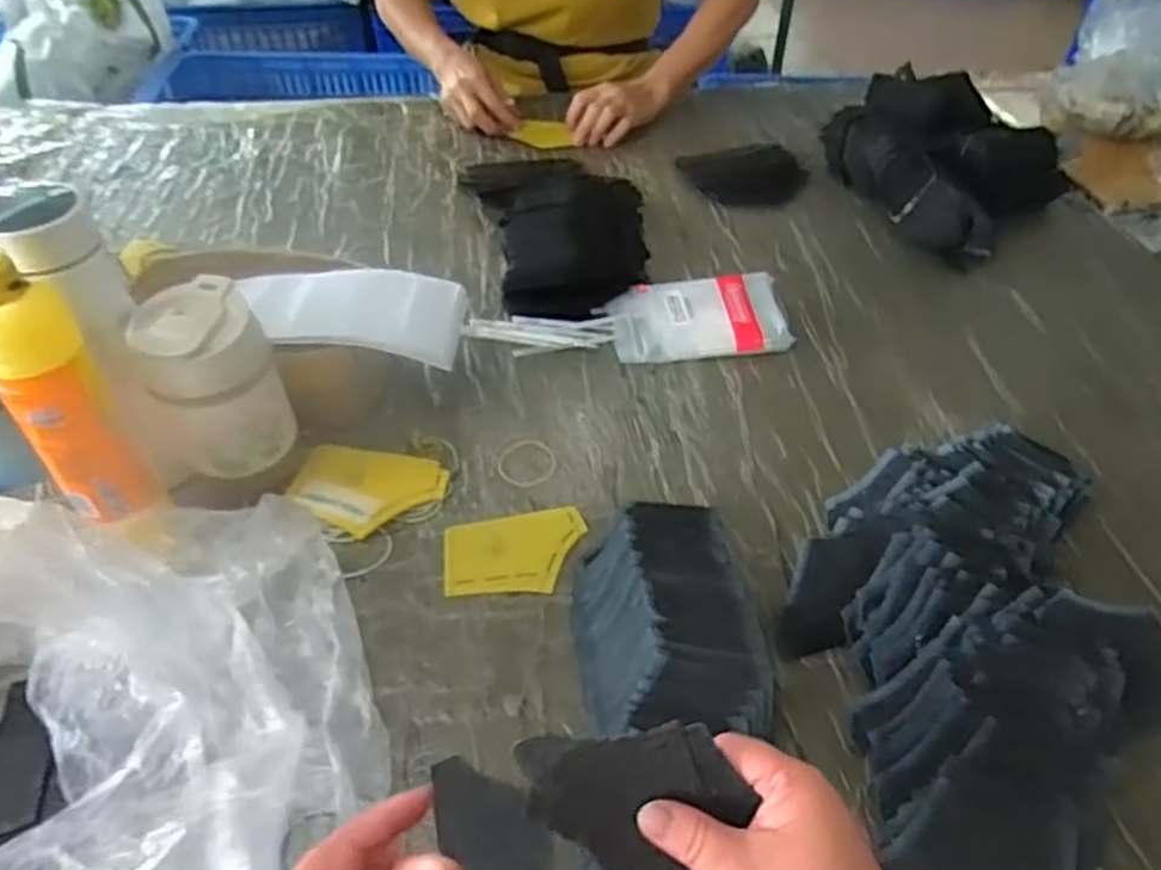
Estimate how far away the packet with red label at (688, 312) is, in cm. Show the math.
Opposite edges: (612, 326), (783, 310)
Real size ≈ 17.0 cm
Size in pixels = √((783 - 612)² + (326 - 310)²) = 172 px
Focal length ≈ 800 px
Depth = focal length × real size / size in pixels = 800 × 17.0 / 172 = 79.1 cm
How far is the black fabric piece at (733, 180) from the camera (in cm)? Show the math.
Opposite edges: (693, 186), (804, 169)
Real size ≈ 14.1 cm
Size in pixels = √((804 - 693)² + (186 - 169)²) = 112 px
Depth = focal length × real size / size in pixels = 800 × 14.1 / 112 = 100.7 cm
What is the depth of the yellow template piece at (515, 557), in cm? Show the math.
Opposite edges: (442, 537), (586, 532)
Real size ≈ 10.7 cm
Size in pixels = √((586 - 442)² + (537 - 532)²) = 144 px
Depth = focal length × real size / size in pixels = 800 × 10.7 / 144 = 59.4 cm
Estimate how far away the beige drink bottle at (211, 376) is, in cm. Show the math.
Opposite edges: (165, 288), (267, 470)
Real size ≈ 15.1 cm
Size in pixels = √((267 - 165)² + (470 - 288)²) = 209 px
Depth = focal length × real size / size in pixels = 800 × 15.1 / 209 = 57.8 cm
